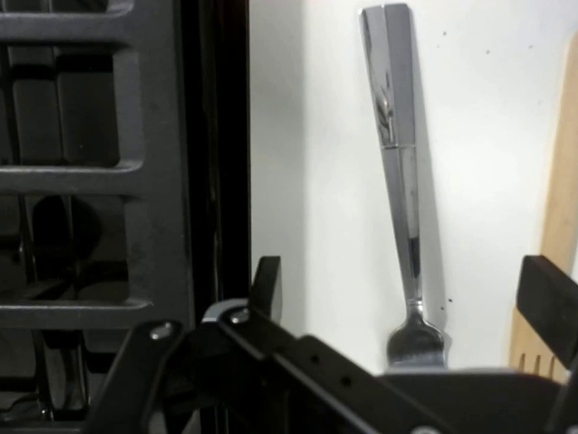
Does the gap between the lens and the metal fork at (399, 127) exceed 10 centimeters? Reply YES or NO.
YES
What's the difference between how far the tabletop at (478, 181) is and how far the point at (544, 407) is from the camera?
~10.2 centimeters
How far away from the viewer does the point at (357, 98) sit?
~18.2 centimeters
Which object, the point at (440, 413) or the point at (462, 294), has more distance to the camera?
The point at (462, 294)
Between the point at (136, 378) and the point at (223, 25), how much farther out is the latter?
~8.7 centimeters
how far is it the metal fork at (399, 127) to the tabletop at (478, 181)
~4.1 centimeters
